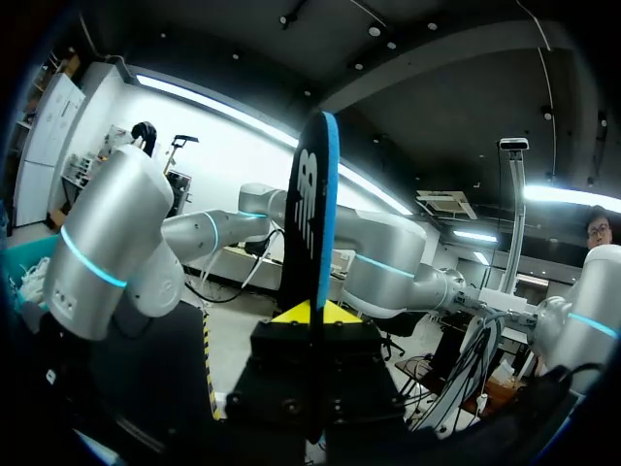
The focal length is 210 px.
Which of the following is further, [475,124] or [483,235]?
[483,235]

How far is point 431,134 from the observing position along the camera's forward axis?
2326mm

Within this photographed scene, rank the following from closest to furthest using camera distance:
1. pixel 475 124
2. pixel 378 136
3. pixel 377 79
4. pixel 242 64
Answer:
pixel 377 79 → pixel 475 124 → pixel 242 64 → pixel 378 136

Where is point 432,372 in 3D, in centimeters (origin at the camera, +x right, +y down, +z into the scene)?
(65.7, 80.0, 78.6)

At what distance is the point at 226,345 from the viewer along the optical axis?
5.268 ft

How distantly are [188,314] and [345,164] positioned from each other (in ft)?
10.707

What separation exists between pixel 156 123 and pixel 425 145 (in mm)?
4196

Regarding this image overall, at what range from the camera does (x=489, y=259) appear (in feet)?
13.977

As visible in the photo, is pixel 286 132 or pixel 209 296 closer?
pixel 209 296

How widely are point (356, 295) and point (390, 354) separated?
2.780 metres

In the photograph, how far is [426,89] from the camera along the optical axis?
1.626 metres

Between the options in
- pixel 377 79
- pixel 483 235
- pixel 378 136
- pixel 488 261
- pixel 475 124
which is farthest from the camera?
pixel 488 261

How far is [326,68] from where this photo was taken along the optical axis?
1.985 meters

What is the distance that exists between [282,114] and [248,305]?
291.9 centimetres

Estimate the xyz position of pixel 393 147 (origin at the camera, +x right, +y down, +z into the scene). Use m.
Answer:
(1.358, -1.406, 3.141)

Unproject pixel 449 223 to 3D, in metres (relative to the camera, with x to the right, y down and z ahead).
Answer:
(3.259, -0.121, 4.159)

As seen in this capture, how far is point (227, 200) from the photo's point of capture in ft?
9.232

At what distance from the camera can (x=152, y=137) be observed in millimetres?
1685

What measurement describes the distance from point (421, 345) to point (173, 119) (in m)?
5.769

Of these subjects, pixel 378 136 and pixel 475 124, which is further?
pixel 378 136

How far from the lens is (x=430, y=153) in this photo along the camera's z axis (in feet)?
9.089

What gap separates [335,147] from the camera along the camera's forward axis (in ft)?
0.321

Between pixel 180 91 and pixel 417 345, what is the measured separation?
230.40 inches
